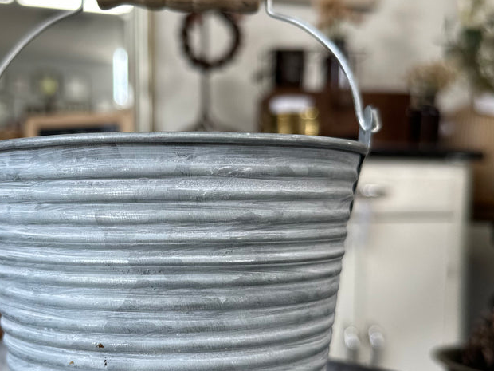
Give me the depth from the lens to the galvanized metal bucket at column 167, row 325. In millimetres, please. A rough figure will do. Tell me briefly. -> 396 mm, roughly.
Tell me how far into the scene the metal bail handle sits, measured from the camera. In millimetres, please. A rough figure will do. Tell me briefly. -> The metal bail handle sits about 466 mm away.
